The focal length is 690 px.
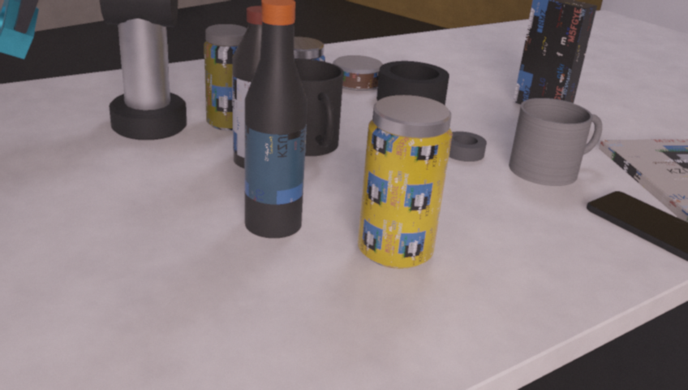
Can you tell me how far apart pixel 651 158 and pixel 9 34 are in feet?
2.585

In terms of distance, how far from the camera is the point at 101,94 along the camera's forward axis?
101.3 cm

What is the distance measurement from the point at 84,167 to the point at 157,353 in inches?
13.65

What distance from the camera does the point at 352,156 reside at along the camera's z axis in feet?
2.904

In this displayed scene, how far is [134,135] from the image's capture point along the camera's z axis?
34.55 inches

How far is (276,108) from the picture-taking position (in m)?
0.634

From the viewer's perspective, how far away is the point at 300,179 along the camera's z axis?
687 mm

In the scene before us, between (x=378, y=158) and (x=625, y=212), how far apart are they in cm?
33.7

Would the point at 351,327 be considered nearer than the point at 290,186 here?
Yes

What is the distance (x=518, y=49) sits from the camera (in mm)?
1377

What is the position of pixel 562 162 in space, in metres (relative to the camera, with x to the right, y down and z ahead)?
(0.265, -0.040, 0.834)

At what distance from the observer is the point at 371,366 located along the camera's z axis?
54.5 centimetres

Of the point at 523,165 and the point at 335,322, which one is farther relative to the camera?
the point at 523,165

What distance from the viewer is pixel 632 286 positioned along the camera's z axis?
0.669 m

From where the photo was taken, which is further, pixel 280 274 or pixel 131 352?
pixel 280 274

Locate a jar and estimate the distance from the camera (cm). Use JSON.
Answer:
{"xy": [404, 180], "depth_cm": 61.6}

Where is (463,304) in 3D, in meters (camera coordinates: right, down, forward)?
(0.109, 0.099, 0.625)

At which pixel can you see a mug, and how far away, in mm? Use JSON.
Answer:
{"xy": [552, 142], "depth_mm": 823}

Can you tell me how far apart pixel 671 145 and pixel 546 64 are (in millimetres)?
215
